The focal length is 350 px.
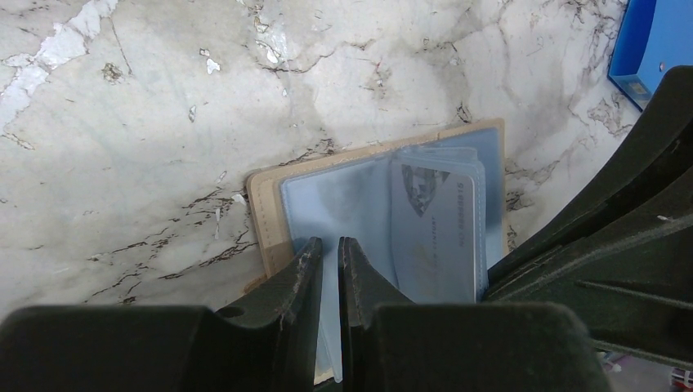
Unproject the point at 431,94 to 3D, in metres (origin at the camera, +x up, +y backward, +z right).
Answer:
(0.055, -0.183, 0.043)

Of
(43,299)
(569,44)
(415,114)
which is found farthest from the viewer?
(569,44)

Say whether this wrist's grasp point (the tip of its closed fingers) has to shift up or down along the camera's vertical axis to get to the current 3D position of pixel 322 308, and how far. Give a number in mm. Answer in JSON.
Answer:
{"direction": "down", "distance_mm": 29}

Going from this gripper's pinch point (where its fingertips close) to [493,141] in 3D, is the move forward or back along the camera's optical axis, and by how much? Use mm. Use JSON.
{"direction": "forward", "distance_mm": 56}

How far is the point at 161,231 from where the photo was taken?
0.407 feet

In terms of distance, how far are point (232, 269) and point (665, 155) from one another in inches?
6.53

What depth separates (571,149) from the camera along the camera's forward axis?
271 mm

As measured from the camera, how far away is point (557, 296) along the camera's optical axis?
0.129m

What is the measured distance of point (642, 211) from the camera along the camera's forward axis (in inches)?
4.66

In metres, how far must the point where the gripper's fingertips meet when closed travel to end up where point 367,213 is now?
0.026

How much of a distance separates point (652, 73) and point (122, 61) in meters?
0.363

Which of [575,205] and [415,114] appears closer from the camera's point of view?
[575,205]

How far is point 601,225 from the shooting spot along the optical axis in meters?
0.129

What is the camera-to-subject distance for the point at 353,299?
3.27 inches

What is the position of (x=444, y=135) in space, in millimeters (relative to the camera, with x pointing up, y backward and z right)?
(35, -192, 52)

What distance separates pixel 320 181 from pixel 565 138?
0.689ft

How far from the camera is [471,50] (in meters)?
0.194

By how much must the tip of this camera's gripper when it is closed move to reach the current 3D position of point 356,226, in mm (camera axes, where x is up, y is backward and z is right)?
(7, -14, 10)

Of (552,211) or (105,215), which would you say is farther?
(552,211)

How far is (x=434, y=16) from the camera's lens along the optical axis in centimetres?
17.6

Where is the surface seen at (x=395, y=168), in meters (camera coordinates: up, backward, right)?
(0.015, -0.164, 0.021)

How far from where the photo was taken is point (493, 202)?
0.697ft

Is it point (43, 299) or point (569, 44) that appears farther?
point (569, 44)

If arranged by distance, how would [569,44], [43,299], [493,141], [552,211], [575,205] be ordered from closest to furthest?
[43,299] < [575,205] < [493,141] < [569,44] < [552,211]

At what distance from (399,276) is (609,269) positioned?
3.36 inches

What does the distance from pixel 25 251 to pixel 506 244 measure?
9.75 inches
